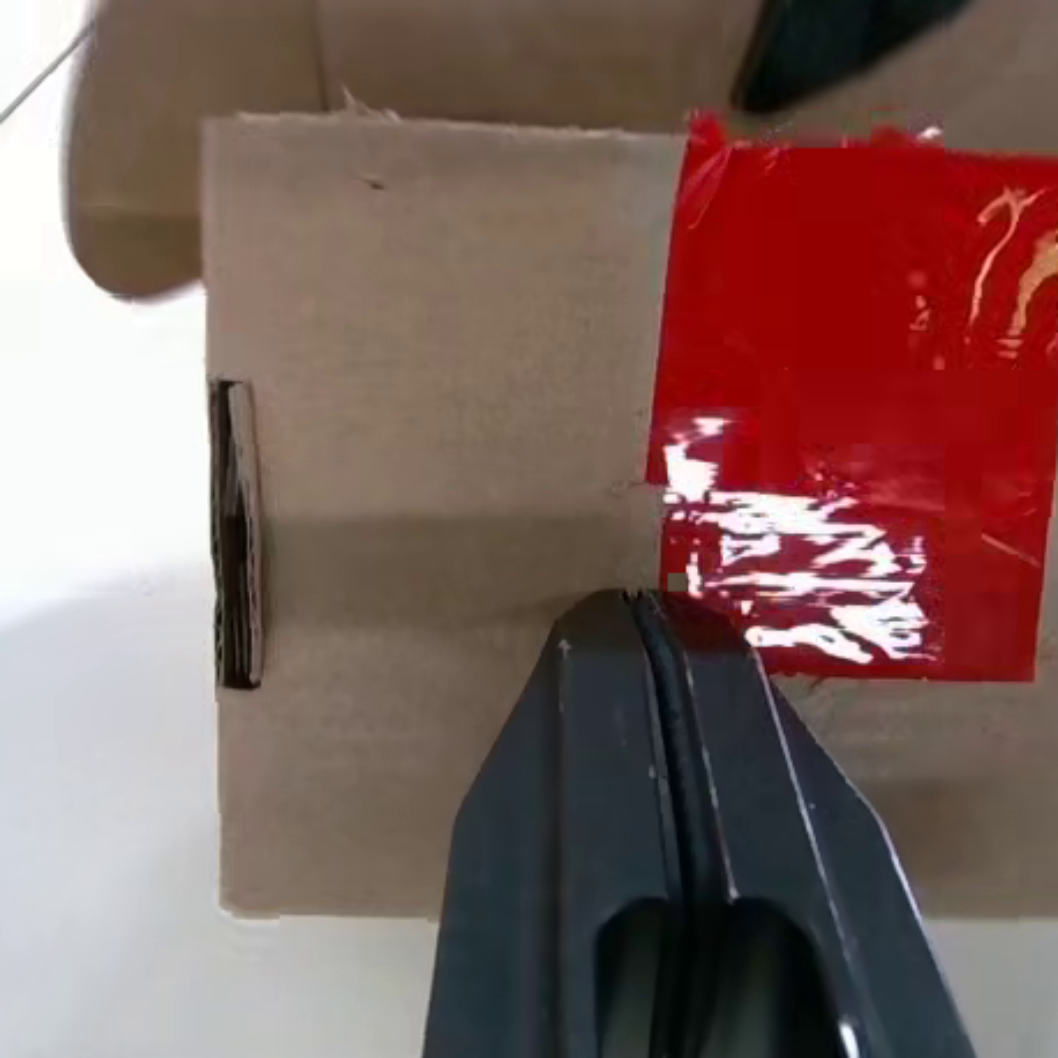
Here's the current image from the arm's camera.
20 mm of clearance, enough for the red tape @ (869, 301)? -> no
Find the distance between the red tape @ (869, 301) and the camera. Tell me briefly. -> Its depth is about 97 mm.
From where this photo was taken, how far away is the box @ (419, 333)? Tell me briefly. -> About 95 mm.
